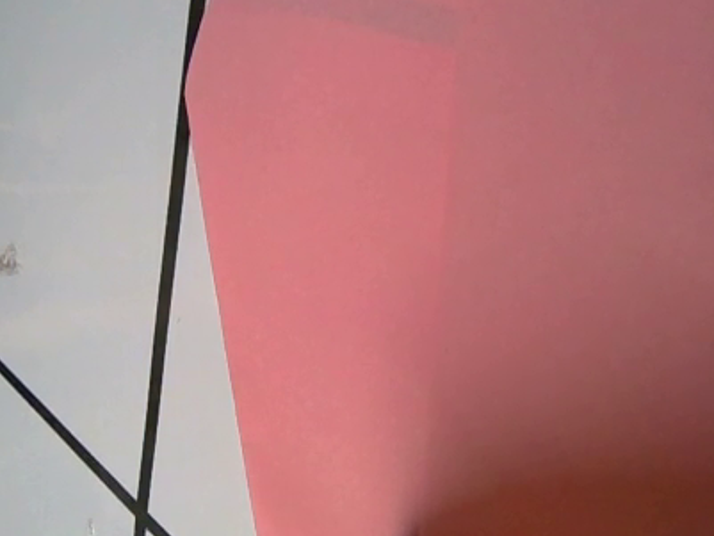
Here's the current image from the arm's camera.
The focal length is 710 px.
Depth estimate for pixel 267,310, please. 10.3 centimeters
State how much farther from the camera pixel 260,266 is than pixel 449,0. 2.8 centimeters
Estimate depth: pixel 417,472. 8.4 centimeters
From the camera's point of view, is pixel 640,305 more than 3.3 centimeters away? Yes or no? yes
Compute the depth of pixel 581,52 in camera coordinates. 6.5 centimeters
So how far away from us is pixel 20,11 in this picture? 14.9 centimeters
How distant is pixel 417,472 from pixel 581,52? 5.0 centimeters
